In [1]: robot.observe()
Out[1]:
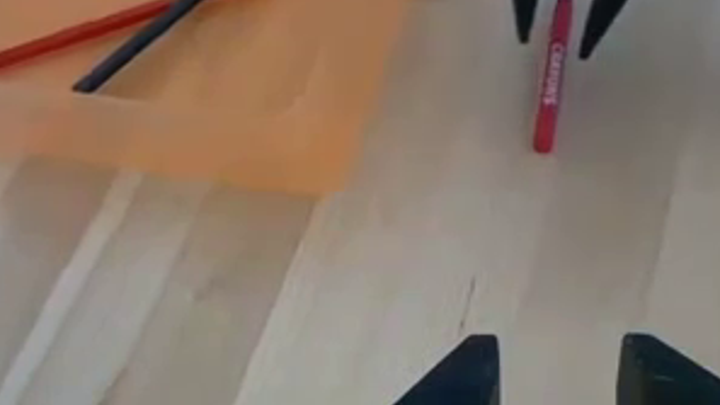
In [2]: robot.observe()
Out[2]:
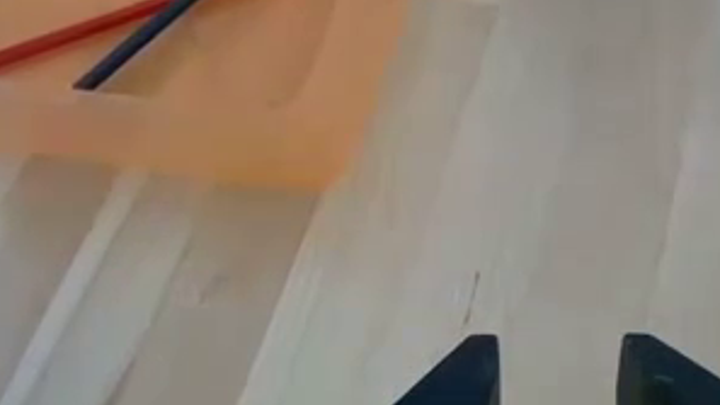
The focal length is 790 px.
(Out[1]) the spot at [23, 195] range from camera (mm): 373
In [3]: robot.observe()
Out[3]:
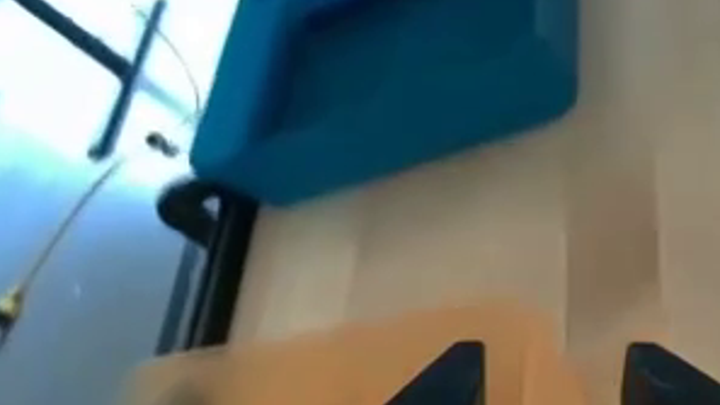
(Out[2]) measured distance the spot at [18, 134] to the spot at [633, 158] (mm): 262
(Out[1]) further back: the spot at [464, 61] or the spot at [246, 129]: spot at [464, 61]
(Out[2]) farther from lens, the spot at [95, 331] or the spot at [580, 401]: spot at [95, 331]
